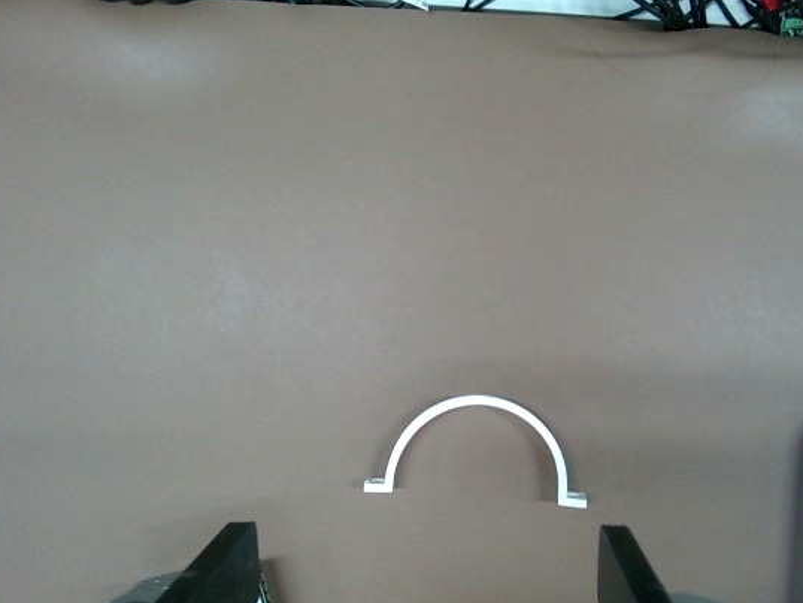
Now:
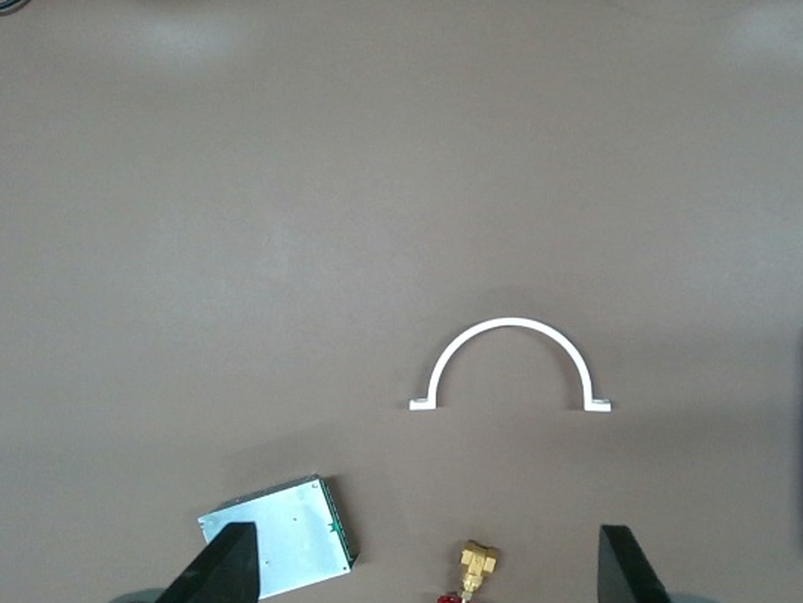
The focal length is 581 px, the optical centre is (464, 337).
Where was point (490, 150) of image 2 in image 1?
[474, 210]
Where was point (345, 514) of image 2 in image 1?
[280, 602]
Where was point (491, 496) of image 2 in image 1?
[448, 592]
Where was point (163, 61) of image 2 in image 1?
[122, 83]
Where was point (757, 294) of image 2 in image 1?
[750, 389]
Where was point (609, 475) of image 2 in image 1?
[580, 577]
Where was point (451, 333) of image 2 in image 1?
[416, 408]
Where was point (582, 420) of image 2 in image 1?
[555, 515]
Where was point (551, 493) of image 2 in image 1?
[515, 593]
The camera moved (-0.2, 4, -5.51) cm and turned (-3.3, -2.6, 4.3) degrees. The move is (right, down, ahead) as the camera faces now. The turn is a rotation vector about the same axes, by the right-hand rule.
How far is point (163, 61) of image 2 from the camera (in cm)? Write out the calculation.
In image 1: (122, 83)
Lens distortion: small
Corrected for the turn = (122, 83) rotated by (3.3, 2.6, -4.3) degrees = (129, 75)
Parallax in x = 129 - 163 = -34 px
Pixels from centre = 129 - 464 = -335 px
Depth = (focal length · move right - pixels from centre · move ahead) / parallax = (581 · (-0.2) - (-335) · (-5.51)) / (-34) = (-116.2 - 1845.85) / (-34) = -1962.05 / (-34) = 57.7 cm
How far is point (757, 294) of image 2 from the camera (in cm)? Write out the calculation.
In image 1: (750, 389)
Lens distortion: small
Corrected for the turn = (750, 389) rotated by (3.3, 2.6, -4.3) degrees = (785, 333)
Parallax in y = 333 - 294 = 39 px
Pixels from centre = 333 - 337 = -4 px
Depth = (focal length · move down - pixels from centre · move ahead) / parallax = (581 · 4 - (-4) · (-5.51)) / 39 = (2324 - 22.04) / 39 = 2301.96 / 39 = 59.0 cm
